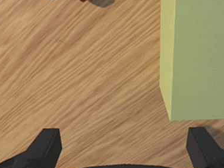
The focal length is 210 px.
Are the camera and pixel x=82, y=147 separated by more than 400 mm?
No.
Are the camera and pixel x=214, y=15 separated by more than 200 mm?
No.
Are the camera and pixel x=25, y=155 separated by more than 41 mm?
Yes.
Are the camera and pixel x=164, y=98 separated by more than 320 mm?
No.
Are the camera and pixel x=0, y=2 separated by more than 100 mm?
Yes.
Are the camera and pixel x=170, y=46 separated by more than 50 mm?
Yes.
